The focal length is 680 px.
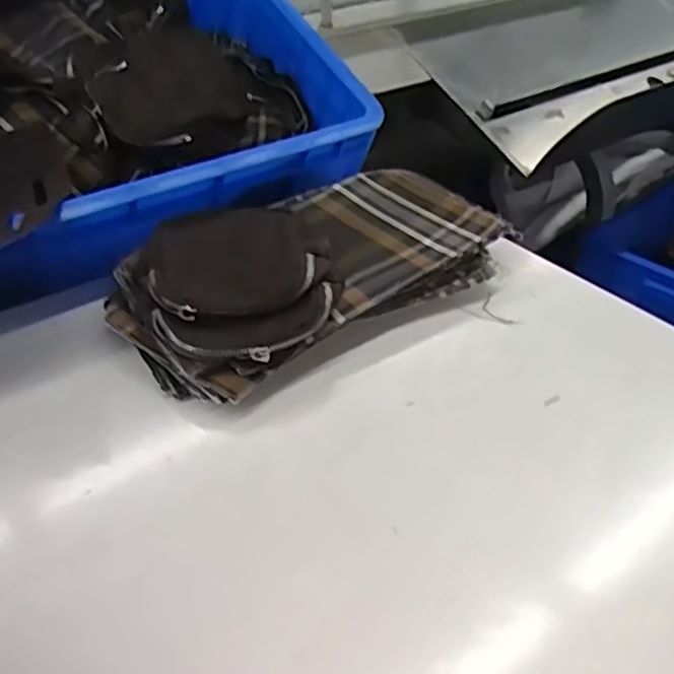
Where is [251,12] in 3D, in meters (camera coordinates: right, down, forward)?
(-0.096, -0.362, 0.757)

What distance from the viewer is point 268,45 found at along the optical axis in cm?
73.6

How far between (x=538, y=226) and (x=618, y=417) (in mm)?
952

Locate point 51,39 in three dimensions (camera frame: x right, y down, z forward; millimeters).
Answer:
(-288, -300, 683)

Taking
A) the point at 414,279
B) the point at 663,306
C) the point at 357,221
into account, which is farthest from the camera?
the point at 663,306

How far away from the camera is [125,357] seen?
483mm

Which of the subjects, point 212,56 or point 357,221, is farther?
point 212,56

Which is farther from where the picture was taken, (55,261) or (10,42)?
(10,42)

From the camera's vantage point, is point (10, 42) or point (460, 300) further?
point (10, 42)

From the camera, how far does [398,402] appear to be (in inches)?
17.69

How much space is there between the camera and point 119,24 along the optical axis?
0.718m

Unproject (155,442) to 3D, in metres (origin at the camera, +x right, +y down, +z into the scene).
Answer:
(-0.113, 0.065, 0.422)

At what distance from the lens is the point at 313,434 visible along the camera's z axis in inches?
16.99

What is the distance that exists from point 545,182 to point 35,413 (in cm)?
113.3

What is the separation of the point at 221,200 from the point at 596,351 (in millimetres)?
344

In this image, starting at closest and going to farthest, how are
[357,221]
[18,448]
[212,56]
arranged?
[18,448] → [357,221] → [212,56]

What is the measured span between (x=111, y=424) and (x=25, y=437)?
0.054 m

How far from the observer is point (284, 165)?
24.38 inches

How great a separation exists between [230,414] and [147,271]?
128mm

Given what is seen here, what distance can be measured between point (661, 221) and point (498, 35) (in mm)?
429

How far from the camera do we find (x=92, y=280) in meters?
0.556

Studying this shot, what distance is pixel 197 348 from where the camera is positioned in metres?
0.451

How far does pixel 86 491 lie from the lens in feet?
1.285
